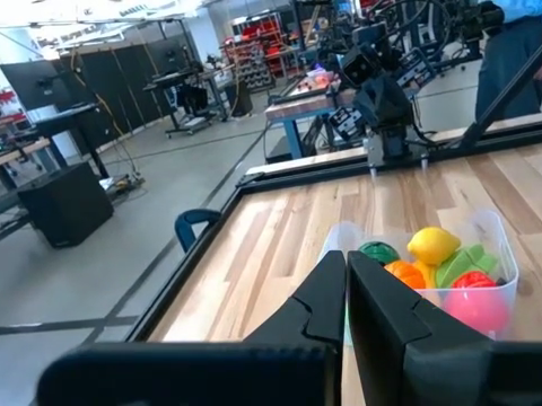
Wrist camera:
Using the usual image convention with the origin at the top-left corner, which has a smaller row index: the red toy fruit at pixel (477,306) or the yellow toy lemon at pixel (434,244)?
Answer: the yellow toy lemon
Where should a robot be, right or left of the orange toy at pixel (413,275), to push it away from the side edge of the picture it's nearest?
Answer: right
If you guide a person sharing the camera's view toward the red toy fruit at pixel (477,306) by clock directions, with 12 straight ahead, is it closer to 9 o'clock or 3 o'clock?
Answer: 3 o'clock
